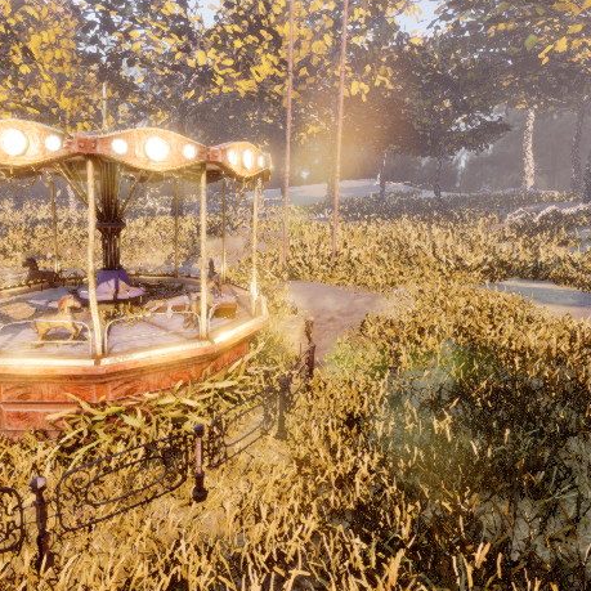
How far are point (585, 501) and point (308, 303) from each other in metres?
9.03

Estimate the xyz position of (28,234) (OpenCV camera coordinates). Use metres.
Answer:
(-19.12, -4.34, 27.72)

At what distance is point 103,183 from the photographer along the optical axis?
9362 millimetres

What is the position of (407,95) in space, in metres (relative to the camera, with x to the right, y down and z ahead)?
(14.59, -26.48, 54.16)

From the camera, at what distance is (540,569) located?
13.7 ft

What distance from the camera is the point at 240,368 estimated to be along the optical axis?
28.3 ft

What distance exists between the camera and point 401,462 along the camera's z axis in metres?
6.94

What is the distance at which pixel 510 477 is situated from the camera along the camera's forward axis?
5.71 metres

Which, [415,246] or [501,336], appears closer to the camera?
[501,336]

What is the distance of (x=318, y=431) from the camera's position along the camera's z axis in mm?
7687

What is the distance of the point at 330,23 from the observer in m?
36.2

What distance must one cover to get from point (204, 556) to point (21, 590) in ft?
6.85

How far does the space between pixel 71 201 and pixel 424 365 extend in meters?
66.0

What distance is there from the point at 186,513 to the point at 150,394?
1.93 metres

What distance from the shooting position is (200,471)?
5.92 meters

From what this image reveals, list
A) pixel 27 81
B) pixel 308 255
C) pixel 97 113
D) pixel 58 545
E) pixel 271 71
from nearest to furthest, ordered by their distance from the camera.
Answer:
1. pixel 58 545
2. pixel 308 255
3. pixel 27 81
4. pixel 271 71
5. pixel 97 113

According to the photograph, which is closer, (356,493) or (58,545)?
(58,545)

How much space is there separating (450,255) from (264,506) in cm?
1419

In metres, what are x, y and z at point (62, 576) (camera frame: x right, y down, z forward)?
(-2.57, 3.06, 4.53)

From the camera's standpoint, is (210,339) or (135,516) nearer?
(135,516)

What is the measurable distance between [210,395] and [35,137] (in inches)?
225

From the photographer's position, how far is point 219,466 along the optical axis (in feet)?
22.3

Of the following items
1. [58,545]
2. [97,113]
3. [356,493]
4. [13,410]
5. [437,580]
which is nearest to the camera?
[437,580]
